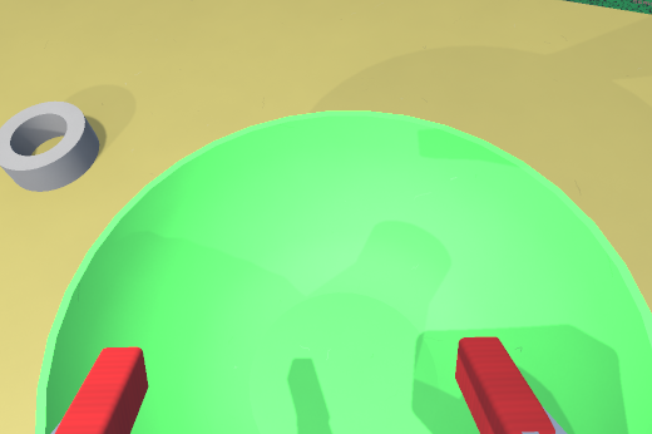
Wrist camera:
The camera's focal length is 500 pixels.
- the roll of tape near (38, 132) alignment move from the tool axis: 6 in left; 0 in up
- side shift to align with pixel (505, 266): 3 in right
- fingertips to the bowl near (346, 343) along approach axis: 4 in
- fingertips → pixel (152, 230): 5 in
